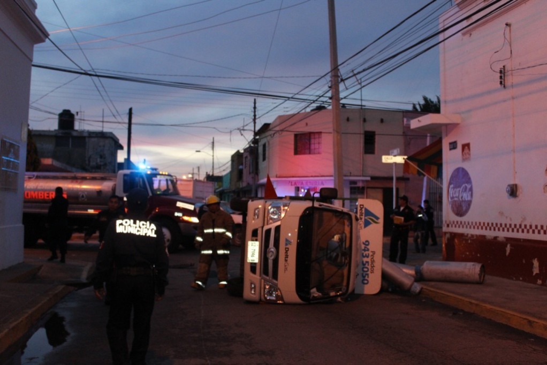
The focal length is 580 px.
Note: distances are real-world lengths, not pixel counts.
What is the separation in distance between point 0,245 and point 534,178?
1076cm

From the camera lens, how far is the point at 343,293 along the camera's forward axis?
380 inches

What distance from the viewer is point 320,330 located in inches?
303

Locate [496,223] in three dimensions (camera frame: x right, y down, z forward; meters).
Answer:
(5.01, 0.93, 13.10)

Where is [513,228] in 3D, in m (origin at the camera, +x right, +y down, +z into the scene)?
(5.12, 0.99, 12.48)

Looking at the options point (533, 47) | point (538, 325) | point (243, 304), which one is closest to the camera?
point (538, 325)

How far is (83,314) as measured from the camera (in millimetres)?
8836

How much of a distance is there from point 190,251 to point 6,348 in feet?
44.8

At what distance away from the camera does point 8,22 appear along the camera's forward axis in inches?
464

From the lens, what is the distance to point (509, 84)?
500 inches

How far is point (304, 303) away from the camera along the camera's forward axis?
367 inches

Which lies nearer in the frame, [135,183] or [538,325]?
[538,325]

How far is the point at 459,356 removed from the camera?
6.48 metres

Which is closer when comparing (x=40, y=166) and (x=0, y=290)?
(x=0, y=290)

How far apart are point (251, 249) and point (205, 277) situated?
2.06 meters

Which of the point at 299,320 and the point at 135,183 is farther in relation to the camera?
the point at 135,183

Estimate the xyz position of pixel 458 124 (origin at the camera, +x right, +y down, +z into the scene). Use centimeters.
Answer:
(473, -148, 1491)

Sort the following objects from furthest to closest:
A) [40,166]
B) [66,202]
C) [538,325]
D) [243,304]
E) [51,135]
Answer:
[51,135], [40,166], [66,202], [243,304], [538,325]

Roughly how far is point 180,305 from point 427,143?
88.5ft

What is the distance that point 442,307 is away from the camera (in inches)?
396

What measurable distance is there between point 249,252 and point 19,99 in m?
6.85

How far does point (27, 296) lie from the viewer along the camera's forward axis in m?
9.12

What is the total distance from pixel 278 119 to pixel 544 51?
2662 centimetres
